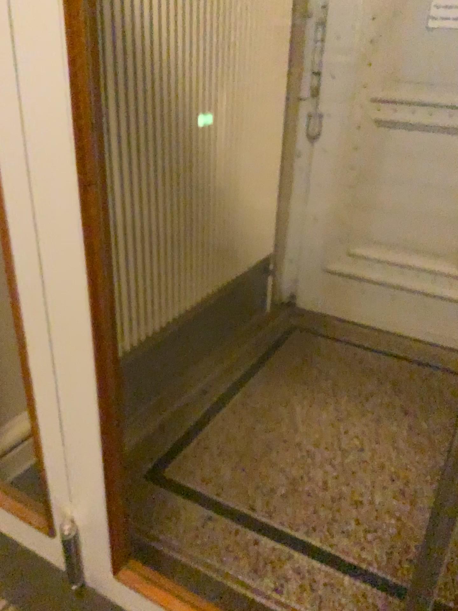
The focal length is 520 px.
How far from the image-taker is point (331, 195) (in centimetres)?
297

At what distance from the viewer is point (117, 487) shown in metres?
1.02

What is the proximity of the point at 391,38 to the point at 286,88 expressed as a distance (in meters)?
0.56

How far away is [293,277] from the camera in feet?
10.5

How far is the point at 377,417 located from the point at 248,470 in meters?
0.68

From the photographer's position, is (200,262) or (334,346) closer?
(200,262)

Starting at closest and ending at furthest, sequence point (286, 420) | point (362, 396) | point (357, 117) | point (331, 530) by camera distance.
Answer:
point (331, 530) < point (286, 420) < point (362, 396) < point (357, 117)

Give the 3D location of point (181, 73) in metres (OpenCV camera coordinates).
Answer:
(-0.17, -0.80, 1.84)

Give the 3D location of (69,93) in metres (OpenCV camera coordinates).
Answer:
(-0.21, -0.28, 0.70)

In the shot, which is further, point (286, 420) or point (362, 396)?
point (362, 396)

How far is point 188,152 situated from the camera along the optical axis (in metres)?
2.00

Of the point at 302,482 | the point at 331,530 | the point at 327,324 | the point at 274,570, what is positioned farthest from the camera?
the point at 327,324

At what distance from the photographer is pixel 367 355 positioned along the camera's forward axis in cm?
280

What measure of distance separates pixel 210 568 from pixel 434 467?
0.99m

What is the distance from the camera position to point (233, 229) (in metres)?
2.52

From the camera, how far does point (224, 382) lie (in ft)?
8.24

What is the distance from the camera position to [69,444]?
1015 millimetres

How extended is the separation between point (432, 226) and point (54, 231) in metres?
2.39

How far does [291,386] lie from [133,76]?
1549 mm

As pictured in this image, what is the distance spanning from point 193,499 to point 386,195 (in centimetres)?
189

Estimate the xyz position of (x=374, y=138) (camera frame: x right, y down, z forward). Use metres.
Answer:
(0.78, -0.85, 2.75)

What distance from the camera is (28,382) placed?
1.02m

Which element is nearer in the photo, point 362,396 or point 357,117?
point 362,396
